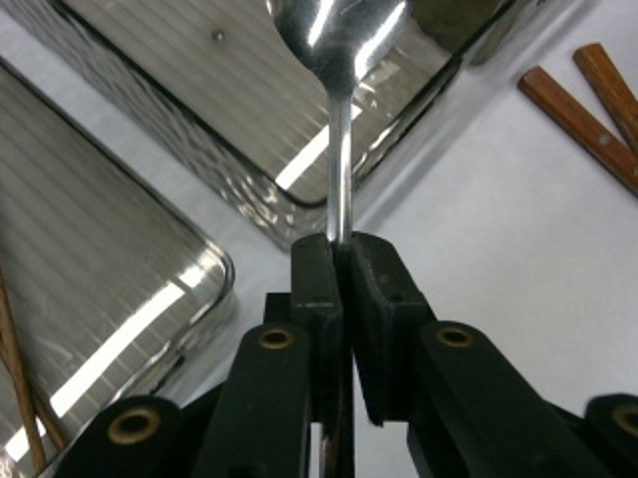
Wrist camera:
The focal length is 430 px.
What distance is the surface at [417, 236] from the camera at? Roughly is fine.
0.24 metres.
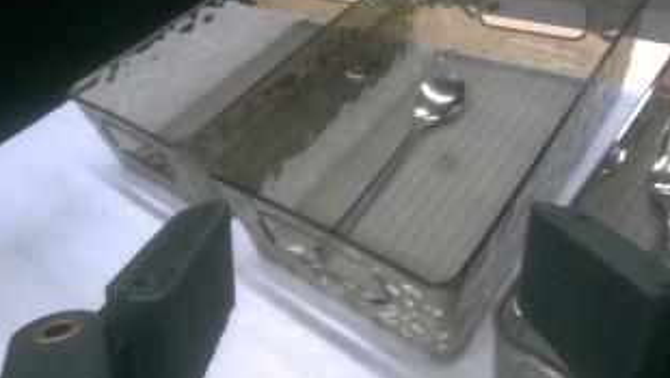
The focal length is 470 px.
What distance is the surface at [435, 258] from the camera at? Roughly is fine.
0.28 metres.
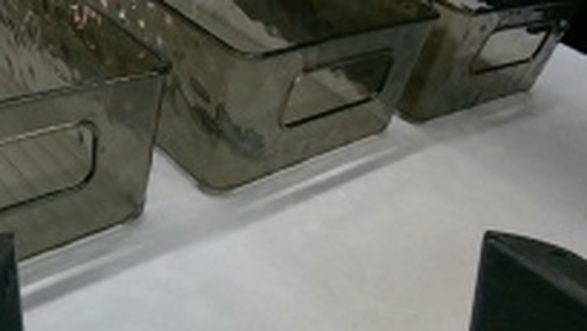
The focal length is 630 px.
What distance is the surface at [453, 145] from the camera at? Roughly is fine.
0.42 metres.
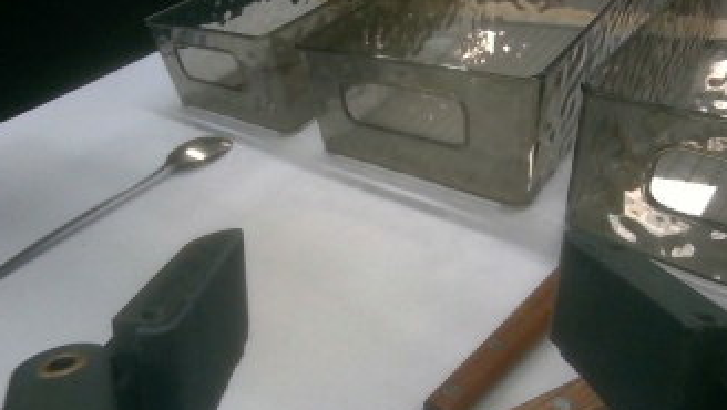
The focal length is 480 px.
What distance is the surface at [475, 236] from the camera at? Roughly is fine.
0.25 metres.
